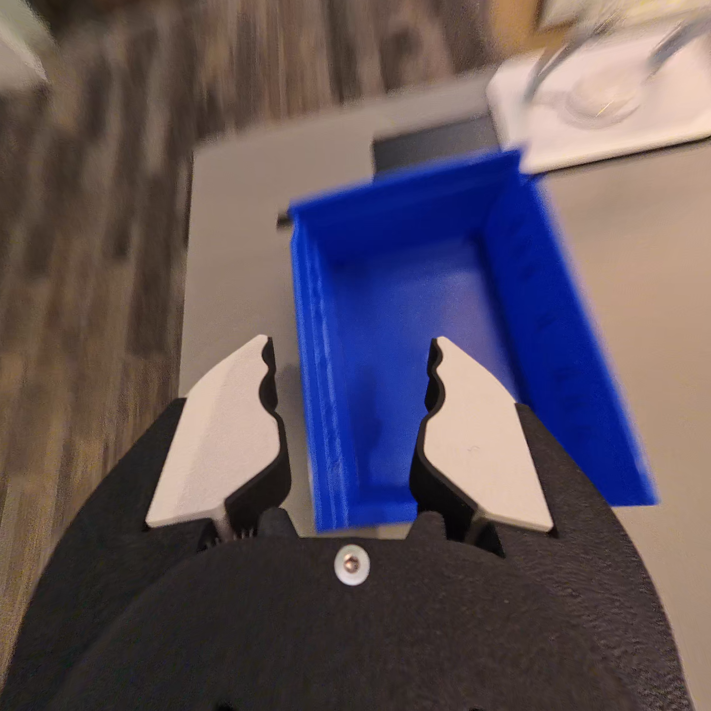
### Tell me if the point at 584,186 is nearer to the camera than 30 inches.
Yes

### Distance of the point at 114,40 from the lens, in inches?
75.0

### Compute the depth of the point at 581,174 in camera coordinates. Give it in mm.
340

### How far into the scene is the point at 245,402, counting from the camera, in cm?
8.8

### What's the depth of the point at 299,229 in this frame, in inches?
11.5

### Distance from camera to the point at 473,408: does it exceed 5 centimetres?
Yes

